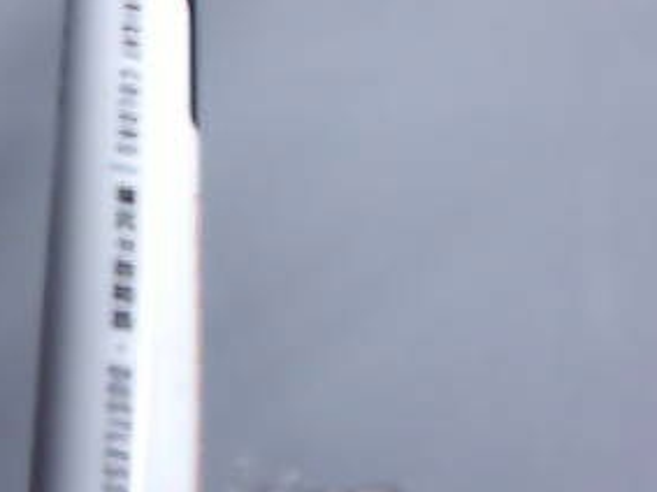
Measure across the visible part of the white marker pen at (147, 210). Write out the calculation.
Real span ≈ 1.5 cm
Edge pixels: (53, 203), (201, 215)
Span in pixels = sqrt((201 - 53)^2 + (215 - 203)^2) = 148 px
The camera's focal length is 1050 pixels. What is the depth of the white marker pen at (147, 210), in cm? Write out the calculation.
Depth = focal length * real span / span in pixels = 1050 * 1.5 / 148 = 10.6 cm
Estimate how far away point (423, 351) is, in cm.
33.7
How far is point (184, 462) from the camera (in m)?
0.09
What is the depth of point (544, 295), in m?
0.31
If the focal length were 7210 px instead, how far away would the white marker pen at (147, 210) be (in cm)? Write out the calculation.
Depth = focal length * real span / span in pixels = 7210 * 1.5 / 148 = 73.1 cm
